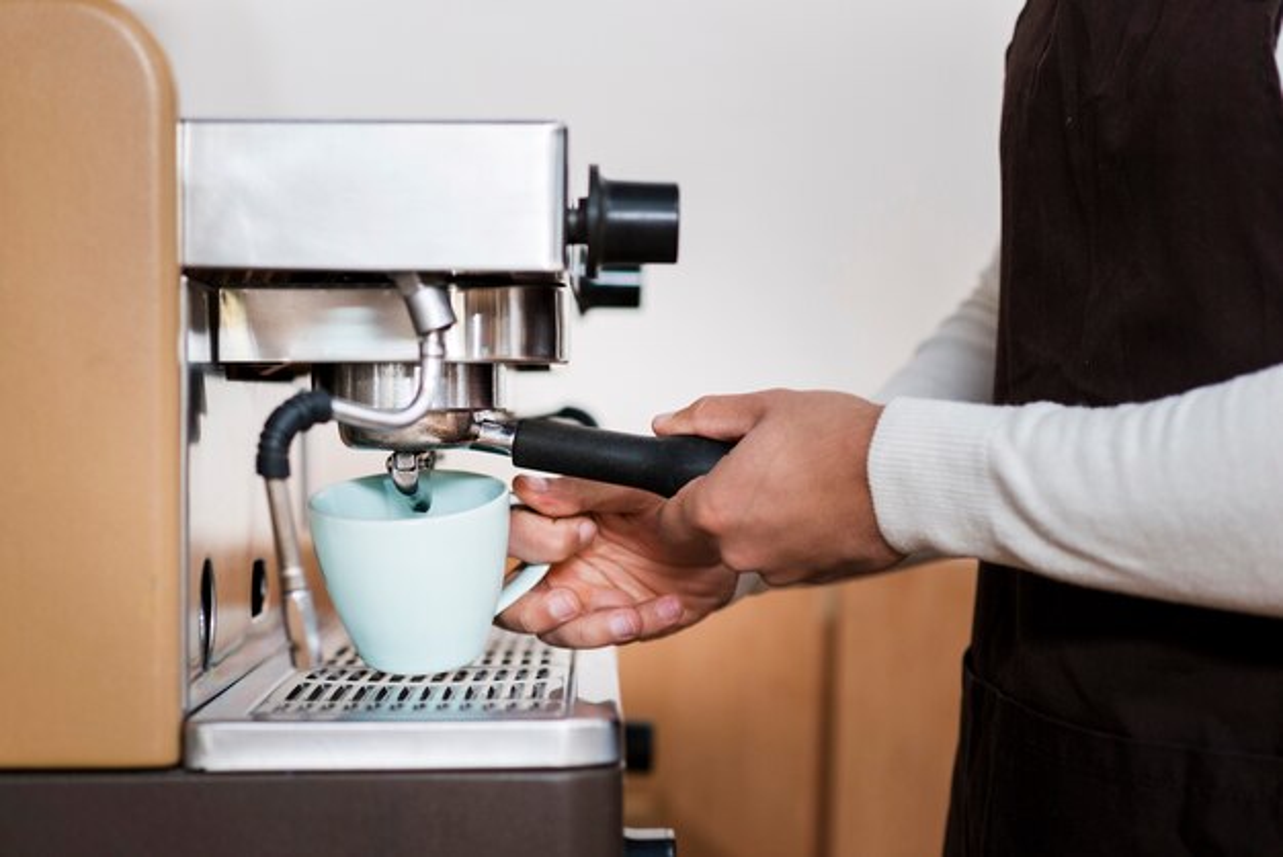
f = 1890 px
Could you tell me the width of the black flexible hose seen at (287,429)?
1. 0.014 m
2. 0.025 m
1

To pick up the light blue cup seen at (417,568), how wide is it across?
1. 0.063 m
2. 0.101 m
2

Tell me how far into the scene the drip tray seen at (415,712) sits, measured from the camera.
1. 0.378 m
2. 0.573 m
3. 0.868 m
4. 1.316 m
3

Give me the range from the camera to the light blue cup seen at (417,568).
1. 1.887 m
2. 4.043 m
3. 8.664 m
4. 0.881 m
4

